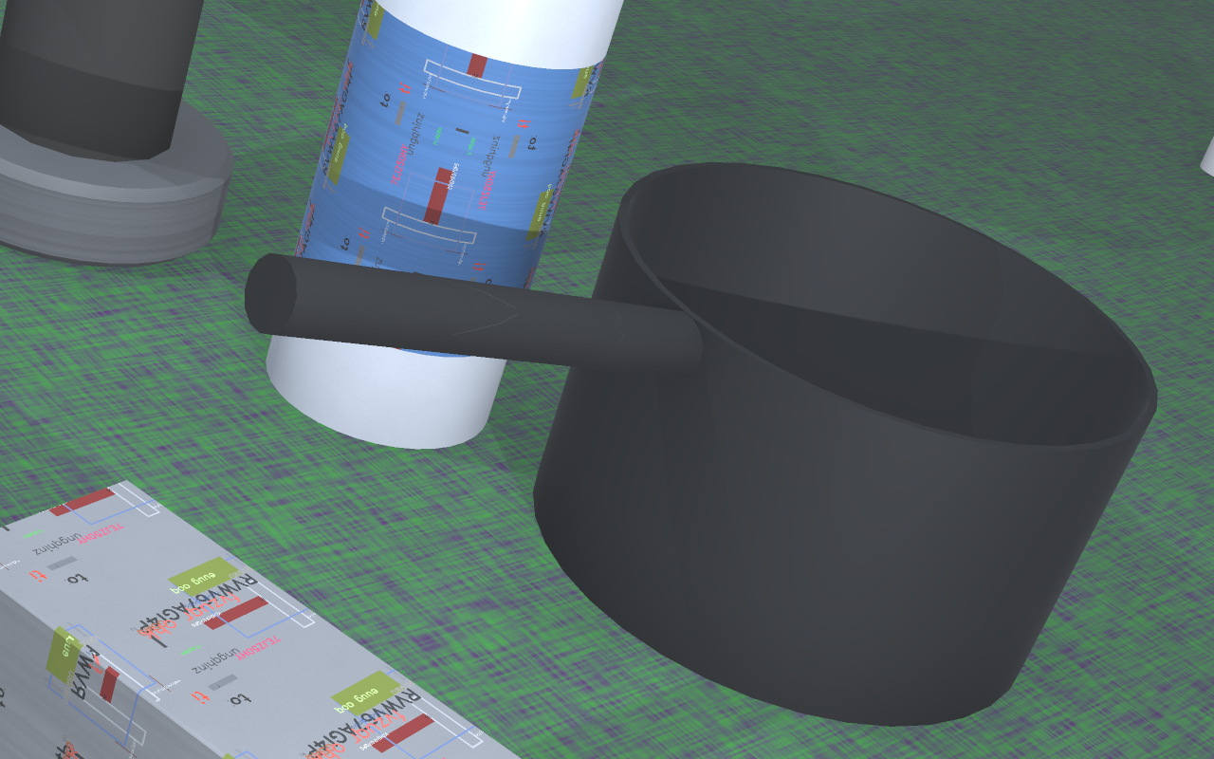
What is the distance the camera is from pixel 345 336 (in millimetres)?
584

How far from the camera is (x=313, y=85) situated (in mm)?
1078

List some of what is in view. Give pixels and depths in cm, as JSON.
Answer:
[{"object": "pot", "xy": [777, 471], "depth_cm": 68.6}]

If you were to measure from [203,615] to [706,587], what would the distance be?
23.8cm

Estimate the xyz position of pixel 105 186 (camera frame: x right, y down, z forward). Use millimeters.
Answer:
(-193, -74, 828)

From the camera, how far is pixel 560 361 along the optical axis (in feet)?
2.132

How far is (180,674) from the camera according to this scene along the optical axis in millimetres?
489

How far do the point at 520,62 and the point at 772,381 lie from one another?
144 millimetres

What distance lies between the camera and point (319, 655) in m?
0.511

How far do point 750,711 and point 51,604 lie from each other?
286mm

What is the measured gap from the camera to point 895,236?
851mm

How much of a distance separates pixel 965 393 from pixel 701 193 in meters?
0.136

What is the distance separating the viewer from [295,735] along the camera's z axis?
483 millimetres

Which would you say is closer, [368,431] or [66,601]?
[66,601]

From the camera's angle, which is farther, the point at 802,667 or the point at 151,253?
the point at 151,253

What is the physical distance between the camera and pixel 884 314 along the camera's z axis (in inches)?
34.00

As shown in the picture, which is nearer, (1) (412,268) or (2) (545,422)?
(1) (412,268)

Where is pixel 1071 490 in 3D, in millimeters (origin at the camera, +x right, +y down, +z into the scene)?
(152, 36, 704)
